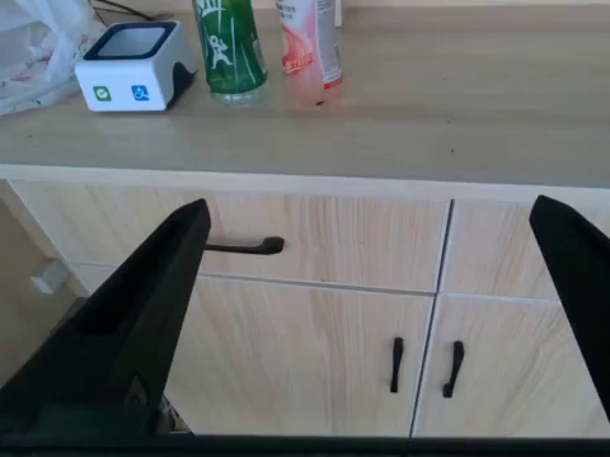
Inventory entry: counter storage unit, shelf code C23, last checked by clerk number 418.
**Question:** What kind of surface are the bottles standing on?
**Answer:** They are standing on a light wood-toned countertop above cabinets.

**Question:** distance camera the spot at (423,397)
**Answer:** 67.9 centimetres

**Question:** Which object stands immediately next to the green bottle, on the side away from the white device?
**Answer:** The pink and white bottle.

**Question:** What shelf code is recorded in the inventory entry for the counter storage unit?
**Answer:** Shelf code C23.

**Question:** What's farther from the viewpoint: the cabinet doors at (318,343) or the spot at (328,145)?
**Answer:** The cabinet doors at (318,343)

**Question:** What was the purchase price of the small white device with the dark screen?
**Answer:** The purchase price cannot be determined from the photo.

**Question:** How much distance separates the camera from the spot at (477,279)?
**Answer:** 43.8 centimetres

